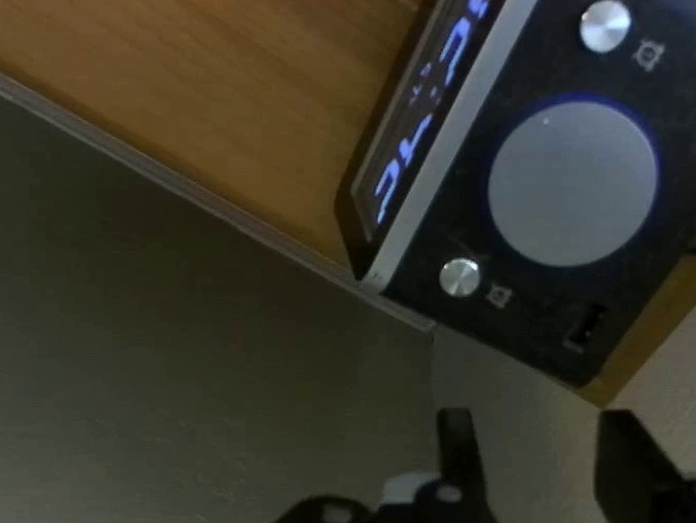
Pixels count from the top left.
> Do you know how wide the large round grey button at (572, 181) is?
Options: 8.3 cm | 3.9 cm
3.9 cm
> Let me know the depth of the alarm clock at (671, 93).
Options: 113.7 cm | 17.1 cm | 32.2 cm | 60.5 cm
17.1 cm
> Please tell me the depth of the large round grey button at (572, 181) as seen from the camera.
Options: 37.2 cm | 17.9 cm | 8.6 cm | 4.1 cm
17.9 cm
